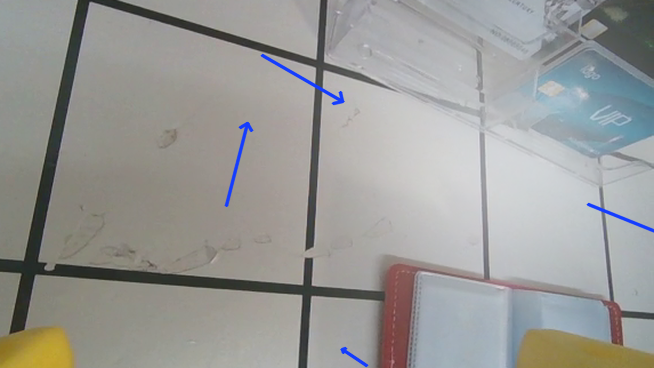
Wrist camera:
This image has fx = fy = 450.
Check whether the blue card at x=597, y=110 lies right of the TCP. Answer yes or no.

Yes

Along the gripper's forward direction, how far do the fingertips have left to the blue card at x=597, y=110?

Close to 15.8cm.

